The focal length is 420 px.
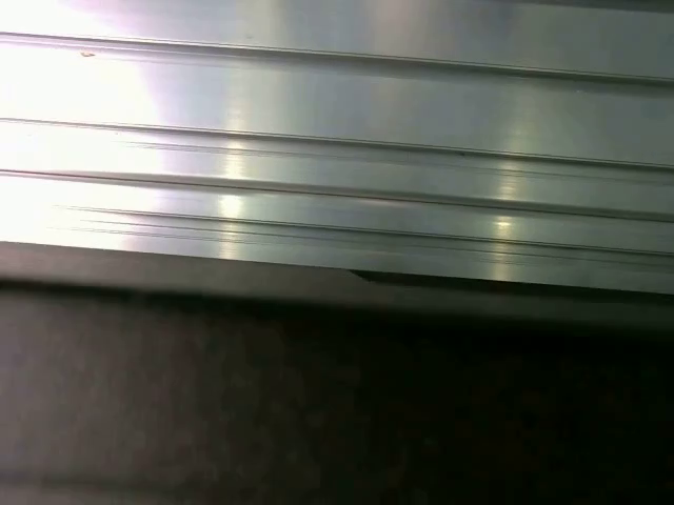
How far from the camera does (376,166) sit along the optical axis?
19.8 cm

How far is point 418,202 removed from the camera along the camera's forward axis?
201 millimetres

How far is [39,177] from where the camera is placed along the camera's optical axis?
0.203 metres

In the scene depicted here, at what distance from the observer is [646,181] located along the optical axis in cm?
19.6

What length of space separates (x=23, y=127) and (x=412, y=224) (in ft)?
0.633

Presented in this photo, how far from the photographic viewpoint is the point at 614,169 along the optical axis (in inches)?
7.71

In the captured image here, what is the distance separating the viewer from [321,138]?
196 mm

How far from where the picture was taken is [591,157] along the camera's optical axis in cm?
19.5

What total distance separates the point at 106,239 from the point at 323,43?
0.141 meters

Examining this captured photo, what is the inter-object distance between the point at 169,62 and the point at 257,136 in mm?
53

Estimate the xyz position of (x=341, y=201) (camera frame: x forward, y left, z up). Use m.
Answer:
(0.202, -0.003, 0.029)

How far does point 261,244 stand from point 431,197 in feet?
0.281

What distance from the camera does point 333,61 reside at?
190 mm

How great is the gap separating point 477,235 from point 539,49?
8.9cm

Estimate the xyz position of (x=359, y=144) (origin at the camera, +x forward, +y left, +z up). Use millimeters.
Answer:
(196, -12, 54)

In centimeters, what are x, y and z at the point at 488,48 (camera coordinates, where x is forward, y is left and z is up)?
(19.0, -7.0, 9.7)

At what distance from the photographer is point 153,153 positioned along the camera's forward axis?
19.9 cm

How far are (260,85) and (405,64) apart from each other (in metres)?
0.068
